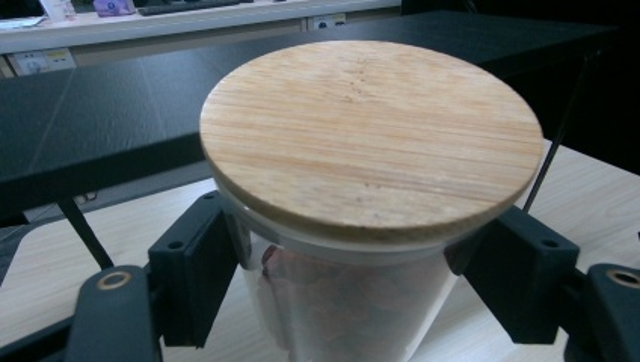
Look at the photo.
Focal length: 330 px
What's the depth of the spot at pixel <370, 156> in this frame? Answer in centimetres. About 6.1 centimetres
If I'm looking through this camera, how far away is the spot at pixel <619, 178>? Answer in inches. About 19.3 inches
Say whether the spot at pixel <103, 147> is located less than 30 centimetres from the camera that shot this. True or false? True
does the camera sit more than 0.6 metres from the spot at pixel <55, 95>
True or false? False
